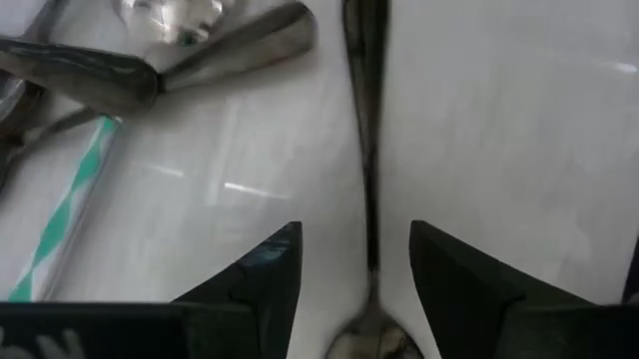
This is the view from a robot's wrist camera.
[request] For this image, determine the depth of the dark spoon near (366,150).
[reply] Roughly 11.6 cm.
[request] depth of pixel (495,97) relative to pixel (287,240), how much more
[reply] Roughly 2.8 cm.
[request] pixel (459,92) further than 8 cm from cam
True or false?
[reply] True.
